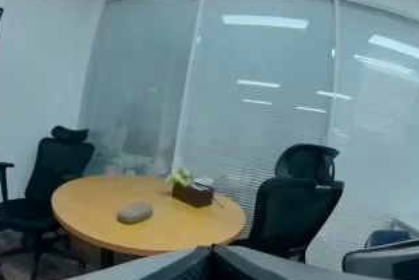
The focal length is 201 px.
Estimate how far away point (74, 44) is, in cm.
166.9
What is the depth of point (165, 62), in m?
1.576
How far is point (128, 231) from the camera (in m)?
0.649
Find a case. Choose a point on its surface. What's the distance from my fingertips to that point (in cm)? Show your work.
Where the fingertips would meet: at (214, 239), depth ≈ 11.0 cm
Case: at (137, 215), depth ≈ 71.9 cm
Forward = object depth - fingertip depth = 71.9 - 11.0 = 60.9 cm
Right of the fingertips ≈ -24.5 cm
Down from the fingertips ≈ 20.4 cm
Total distance = √(forward² + right² + down²) = √(60.9² + (-24.5)² + 20.4²) = 68.7 cm
